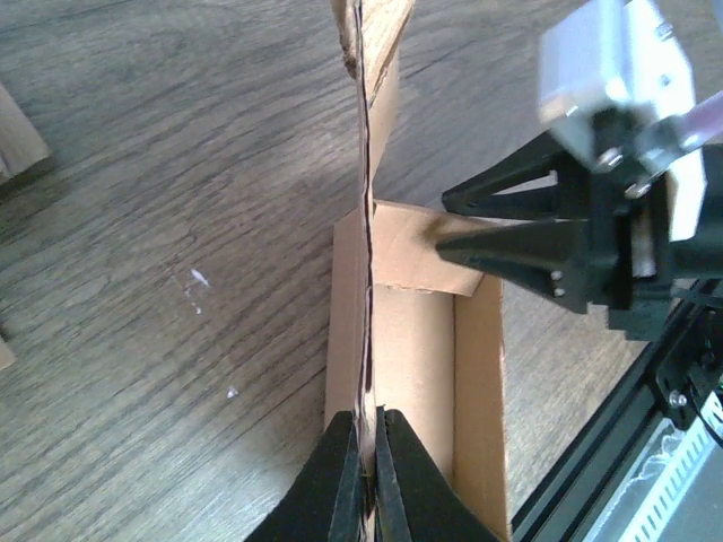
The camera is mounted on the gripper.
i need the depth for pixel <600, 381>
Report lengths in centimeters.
Approximately 36.5 centimeters.

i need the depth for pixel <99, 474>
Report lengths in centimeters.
Approximately 20.8 centimeters.

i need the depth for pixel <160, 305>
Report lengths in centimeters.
Approximately 22.5 centimeters.

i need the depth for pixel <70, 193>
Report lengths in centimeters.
Approximately 21.1 centimeters.

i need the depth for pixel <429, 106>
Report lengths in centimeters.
Approximately 30.8 centimeters.

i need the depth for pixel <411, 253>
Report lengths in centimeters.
Approximately 24.9 centimeters.

